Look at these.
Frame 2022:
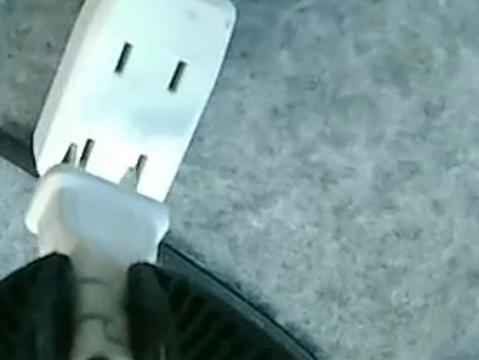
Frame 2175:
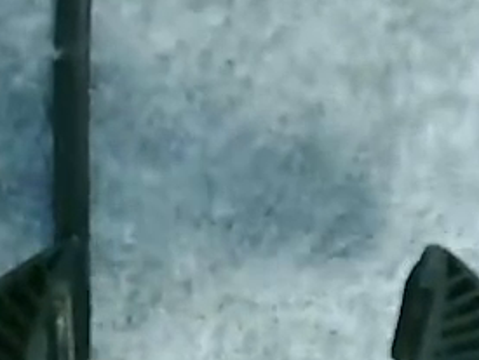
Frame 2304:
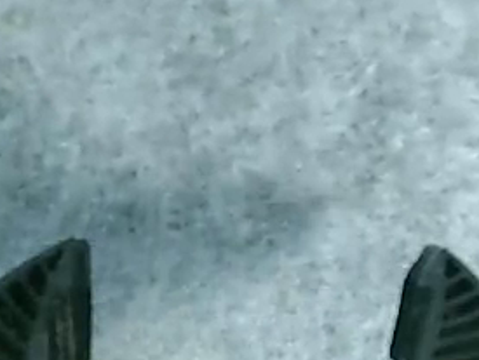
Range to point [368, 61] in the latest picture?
Estimated at 5.7 in.
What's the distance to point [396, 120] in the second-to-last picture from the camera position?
Approximately 5.2 in.
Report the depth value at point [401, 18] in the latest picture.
5.7 in from the camera.
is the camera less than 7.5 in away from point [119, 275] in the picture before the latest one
yes
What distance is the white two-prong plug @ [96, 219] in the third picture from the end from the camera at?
Depth: 5.4 in.
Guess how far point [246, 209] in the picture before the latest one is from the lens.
Its depth is about 5.2 in.
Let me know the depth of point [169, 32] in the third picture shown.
Roughly 5.5 in.
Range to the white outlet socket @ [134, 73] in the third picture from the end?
It's roughly 6.3 in from the lens.
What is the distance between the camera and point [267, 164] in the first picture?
The depth is 7.9 in.
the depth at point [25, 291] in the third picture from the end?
Somewhere near 4.4 in.
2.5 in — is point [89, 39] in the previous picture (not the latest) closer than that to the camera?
no
